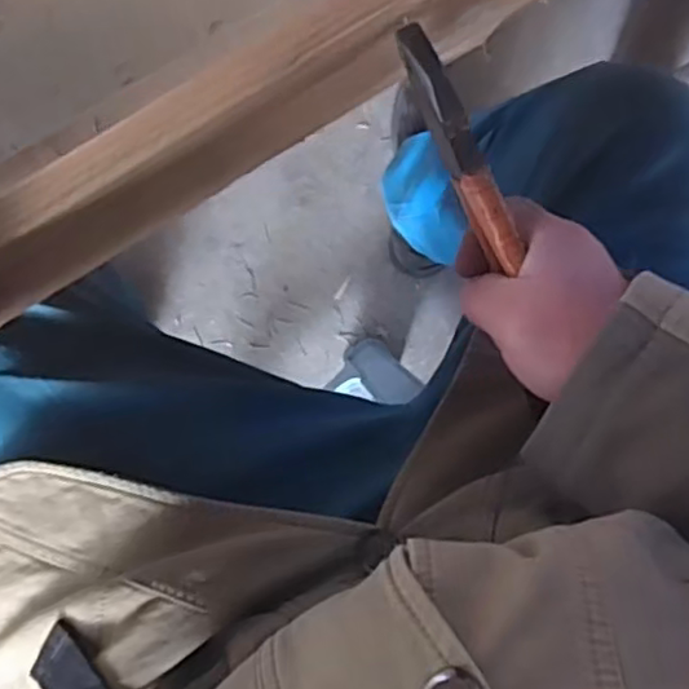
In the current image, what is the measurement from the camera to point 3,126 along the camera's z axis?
14.63 inches

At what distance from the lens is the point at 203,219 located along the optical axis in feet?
3.317

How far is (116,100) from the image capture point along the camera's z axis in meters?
0.373

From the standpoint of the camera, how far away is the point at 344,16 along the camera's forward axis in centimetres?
31.8

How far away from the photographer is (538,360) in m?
0.357

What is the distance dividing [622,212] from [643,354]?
21.0cm

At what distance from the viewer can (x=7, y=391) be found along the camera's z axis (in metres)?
0.453

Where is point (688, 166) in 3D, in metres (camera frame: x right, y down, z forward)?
(0.244, -0.129, 0.537)

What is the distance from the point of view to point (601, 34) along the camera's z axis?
3.596ft

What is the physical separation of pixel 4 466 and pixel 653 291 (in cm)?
35.2

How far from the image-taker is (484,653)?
0.227 metres

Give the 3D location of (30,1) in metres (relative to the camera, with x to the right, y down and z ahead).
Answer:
(-0.150, -0.167, 0.373)

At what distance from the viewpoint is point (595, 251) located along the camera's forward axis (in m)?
0.379

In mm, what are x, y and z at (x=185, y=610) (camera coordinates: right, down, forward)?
(-74, 123, 387)
